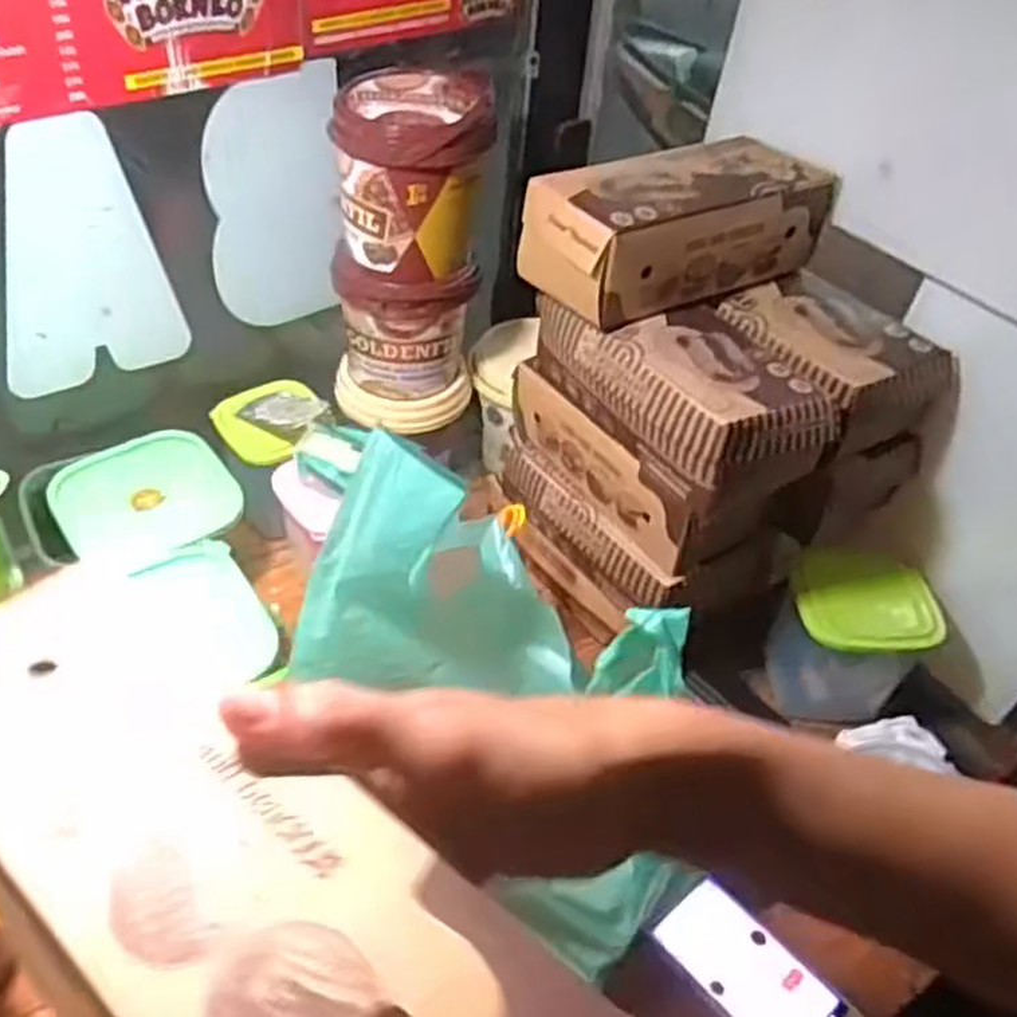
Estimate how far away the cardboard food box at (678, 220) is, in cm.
64.4
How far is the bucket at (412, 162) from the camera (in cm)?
74.2
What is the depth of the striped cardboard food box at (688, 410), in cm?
63.5
